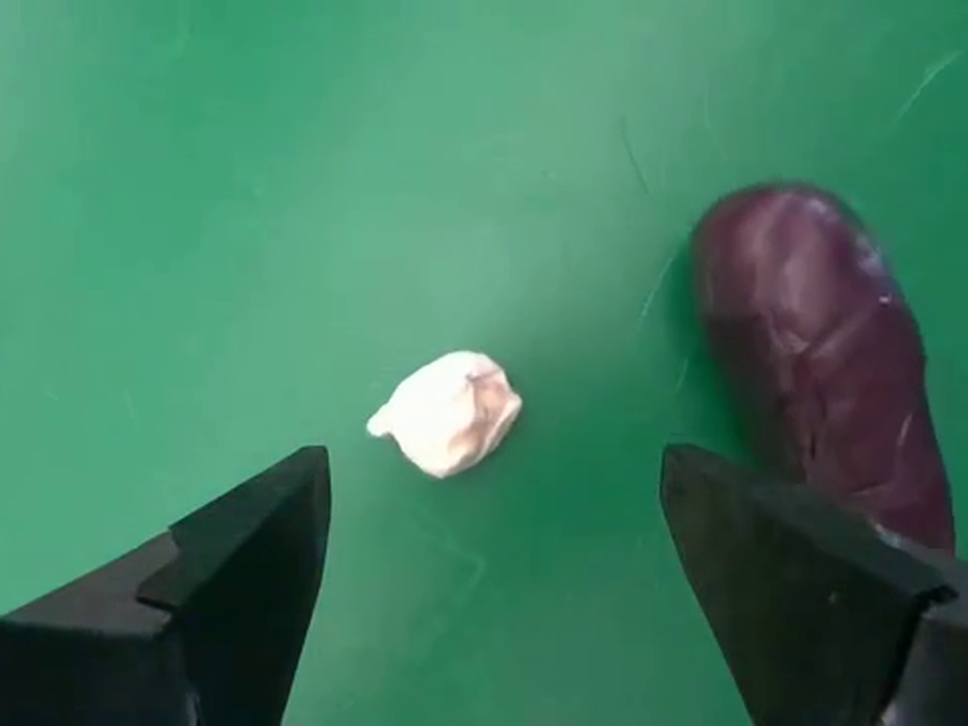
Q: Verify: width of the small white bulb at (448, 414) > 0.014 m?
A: yes
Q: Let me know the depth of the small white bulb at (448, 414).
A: 16.1 cm
